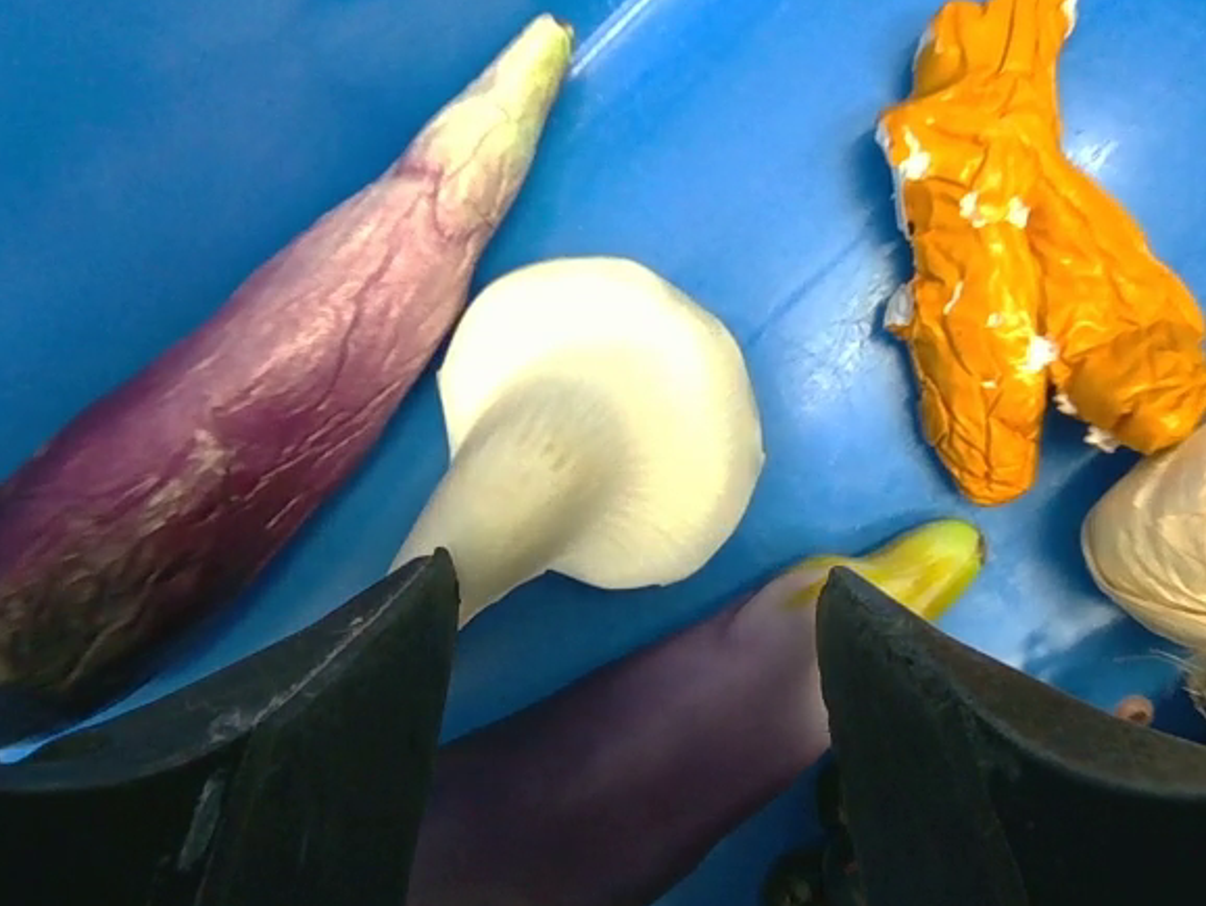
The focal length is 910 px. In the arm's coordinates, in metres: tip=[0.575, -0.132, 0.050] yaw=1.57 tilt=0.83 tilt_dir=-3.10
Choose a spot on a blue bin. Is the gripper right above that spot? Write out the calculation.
Blue bin: at (65, 132)
Spot straight below the gripper: (637, 575)
Gap right in the image: about -0.070 m
Gap up in the image: about 0.064 m
Image right, in the arm's axes = (cos(yaw), sin(yaw)) = (cos(1.57), sin(1.57)) = (0.001, 1.000)
Image up, in the arm's axes = (-sin(yaw), cos(yaw)) = (-1.000, 0.001)
Move = gap right * image right + gap up * image up = -0.070 * (0.001, 1.000) + 0.064 * (-1.000, 0.001) = (-0.064, -0.070) m
Target = tip + move = (0.575, -0.132) + (-0.064, -0.070) = (0.511, -0.202) m
Length of the move = sqrt((-0.064)^2 + (-0.070)^2) = 0.095 m
Lined up (within 0.02 m)? 0.095 >= 0.02, so no
